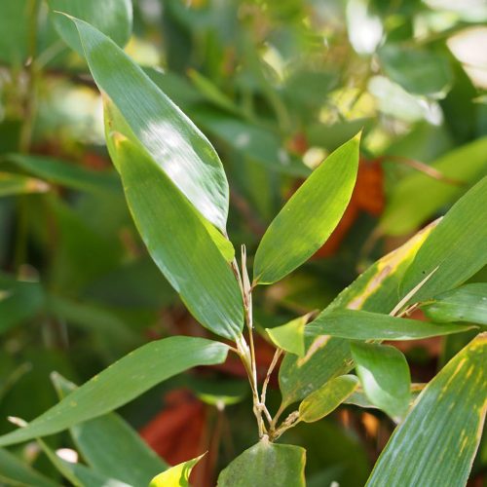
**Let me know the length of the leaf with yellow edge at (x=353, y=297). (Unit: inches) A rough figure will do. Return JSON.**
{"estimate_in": 4}

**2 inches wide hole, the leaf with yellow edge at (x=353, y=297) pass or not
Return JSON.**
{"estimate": true}

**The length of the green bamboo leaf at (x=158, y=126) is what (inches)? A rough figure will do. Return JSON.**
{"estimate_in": 3}

